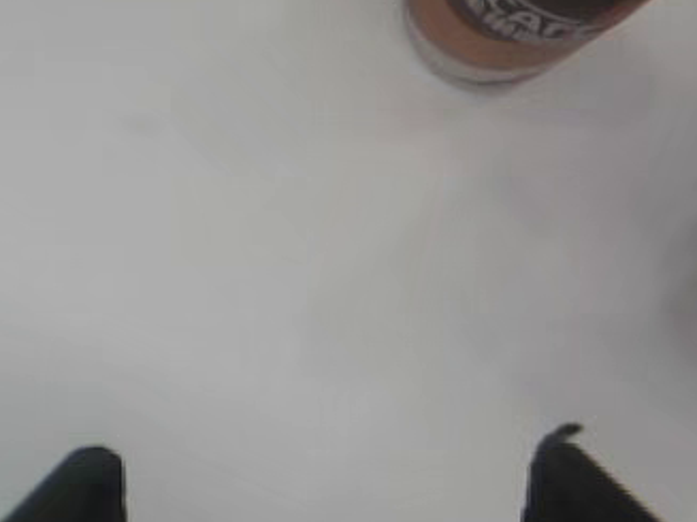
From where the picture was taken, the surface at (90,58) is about 31 centimetres away.
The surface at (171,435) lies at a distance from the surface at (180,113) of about 10 centimetres.
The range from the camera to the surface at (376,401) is 32 centimetres.
